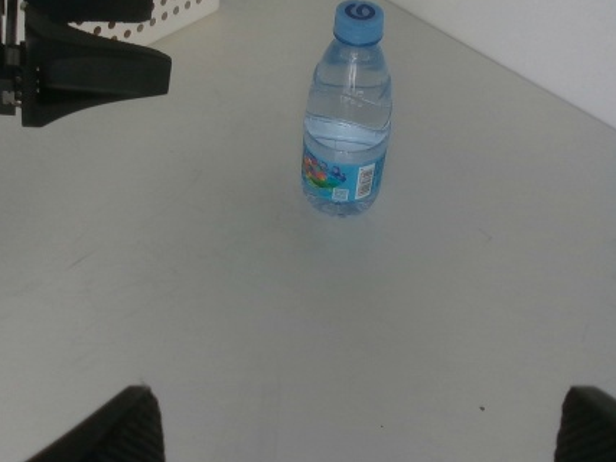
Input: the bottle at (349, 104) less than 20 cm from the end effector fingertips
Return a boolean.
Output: false
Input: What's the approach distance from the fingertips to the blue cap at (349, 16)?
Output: 34.4 cm
